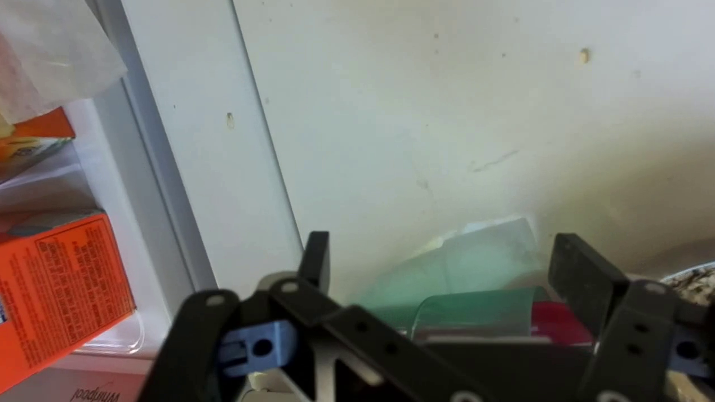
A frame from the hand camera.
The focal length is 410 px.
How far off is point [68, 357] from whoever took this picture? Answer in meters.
0.431 m

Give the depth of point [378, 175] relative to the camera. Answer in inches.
10.3 in

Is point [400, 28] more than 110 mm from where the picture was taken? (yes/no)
yes

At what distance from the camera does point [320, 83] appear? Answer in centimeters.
25.7 cm

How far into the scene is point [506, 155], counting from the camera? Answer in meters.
0.228 m

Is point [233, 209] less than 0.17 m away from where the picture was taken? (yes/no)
no

